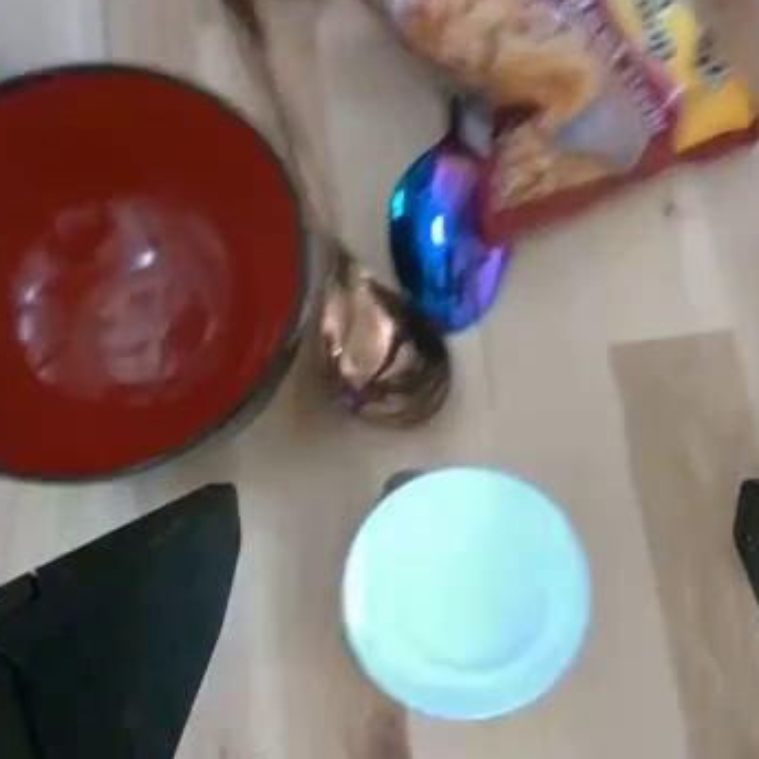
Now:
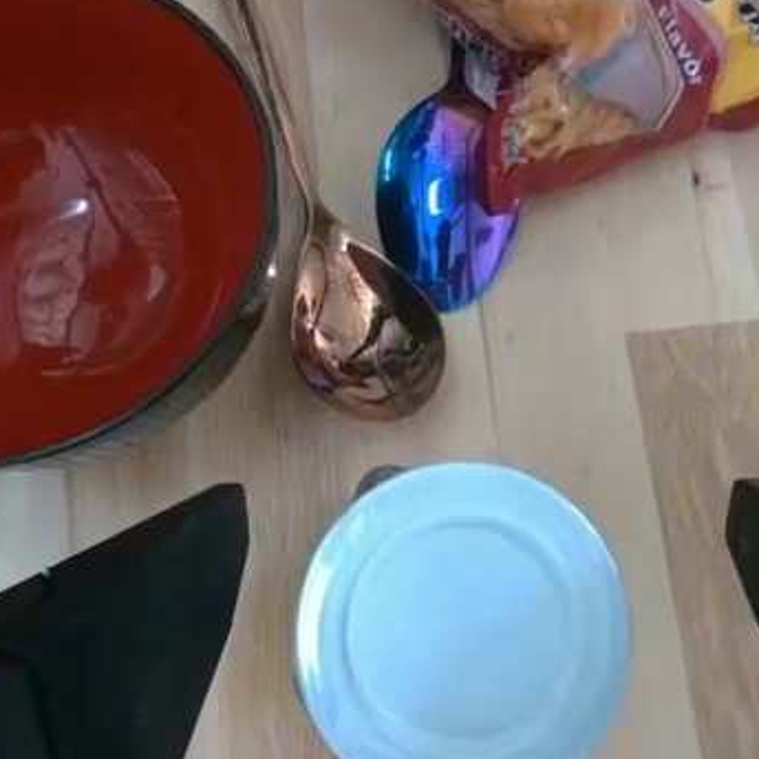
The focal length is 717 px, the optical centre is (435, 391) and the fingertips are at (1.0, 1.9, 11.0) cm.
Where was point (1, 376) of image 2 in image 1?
[90, 407]
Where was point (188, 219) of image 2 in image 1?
[234, 271]
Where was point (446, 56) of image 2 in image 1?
[445, 110]
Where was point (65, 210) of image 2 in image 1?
[134, 267]
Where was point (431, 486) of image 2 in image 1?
[442, 490]
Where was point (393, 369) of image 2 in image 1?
[409, 386]
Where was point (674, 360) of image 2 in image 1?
[651, 368]
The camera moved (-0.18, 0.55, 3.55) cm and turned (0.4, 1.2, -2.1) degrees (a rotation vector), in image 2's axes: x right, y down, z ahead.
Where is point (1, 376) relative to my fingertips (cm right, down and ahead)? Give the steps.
Match in image 1: (90, 407)
Lens distortion: small
Corrected for the turn = (90, 407) rotated by (-0.4, -1.2, 2.1) degrees = (71, 399)
Shift in x = 71 - 1 = 70 px
Pixels from centre = 71 - 435 = -364 px
Depth = (focal length × move right - pixels from centre × move ahead) / shift = (717 × (-0.18) - (-364) × 3.55) / 70 = (-129.06 - (-1292.2)) / 70 = 1163.14 / 70 = 16.6 cm
Right of the camera ≈ -10.2 cm
Down from the camera ≈ -0.4 cm
Offset = (right, down, depth) - fingertips = (-10.2, -0.4, 16.6) - (1.0, 1.9, 11.0) = (-11.2, -2.3, 5.6) cm
Between the fingers? no
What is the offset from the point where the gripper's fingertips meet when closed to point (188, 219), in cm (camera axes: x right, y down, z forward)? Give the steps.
Match in image 1: (234, 271)
Lens distortion: small
Corrected for the turn = (234, 271) rotated by (-0.4, -1.2, 2.1) degrees = (222, 268)
Shift in y = 268 - 219 = 49 px
Pixels from centre = 268 - 391 = -123 px
Depth = (focal length × move down - pixels from centre × move ahead) / shift = (717 × 0.55 - (-123) × 3.55) / 49 = (394.35 - (-436.65)) / 49 = 831 / 49 = 17.0 cm
Right of the camera = (x - centre x) × depth / focal length = (188 - 435) × 17.0 / 717 = -5.9 cm
Down from the camera = (y - centre y) × depth / focal length = (219 - 391) × 17.0 / 717 = -4.1 cm
Offset = (right, down, depth) - fingertips = (-5.9, -4.1, 17.0) - (1.0, 1.9, 11.0) = (-6.9, -6.0, 6.0) cm
Between the fingers? no
